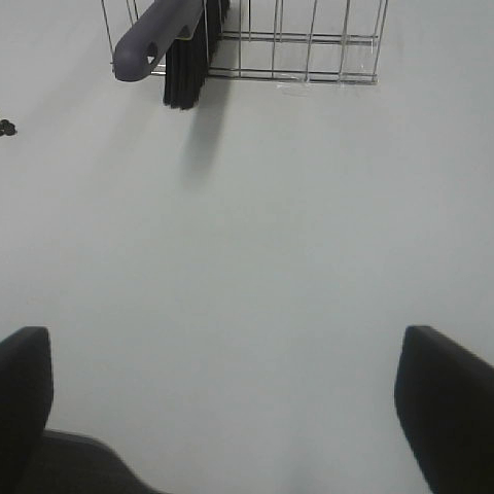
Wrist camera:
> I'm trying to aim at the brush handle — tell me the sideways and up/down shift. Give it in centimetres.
left 3.8, up 8.1
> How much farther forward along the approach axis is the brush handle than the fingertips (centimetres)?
36.6
